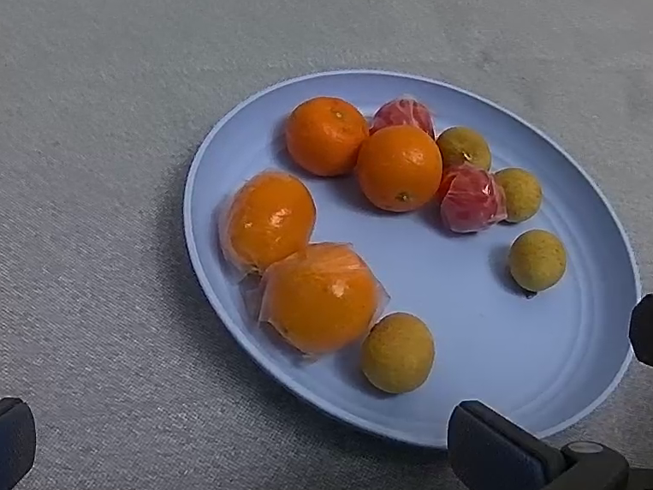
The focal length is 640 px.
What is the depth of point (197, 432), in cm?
21.3
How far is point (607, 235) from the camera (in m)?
0.265
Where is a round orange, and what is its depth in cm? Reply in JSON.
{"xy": [271, 215], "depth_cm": 23.8}
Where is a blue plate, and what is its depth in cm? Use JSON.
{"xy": [543, 358], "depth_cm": 24.1}
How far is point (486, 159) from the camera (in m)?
0.289
